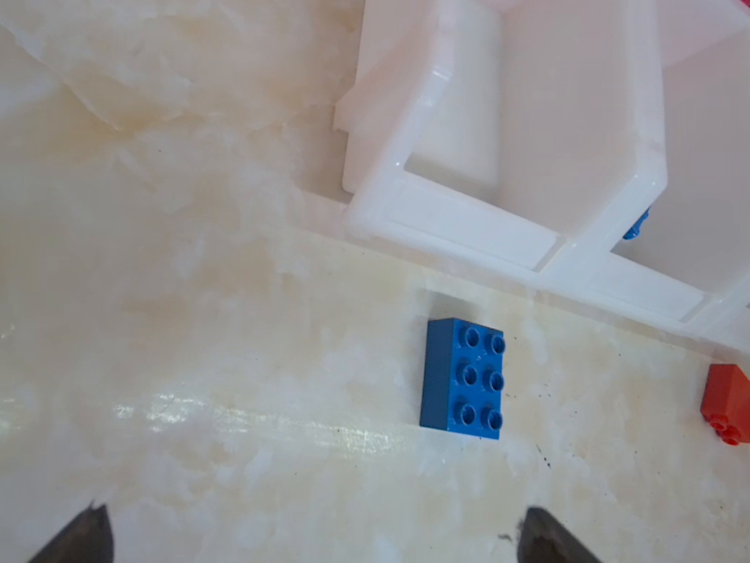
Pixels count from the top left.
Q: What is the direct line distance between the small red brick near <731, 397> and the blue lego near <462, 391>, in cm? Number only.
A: 24.2
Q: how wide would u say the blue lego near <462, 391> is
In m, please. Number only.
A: 0.037
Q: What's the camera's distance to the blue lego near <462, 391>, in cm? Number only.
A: 22.1
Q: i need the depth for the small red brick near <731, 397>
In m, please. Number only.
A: 0.327
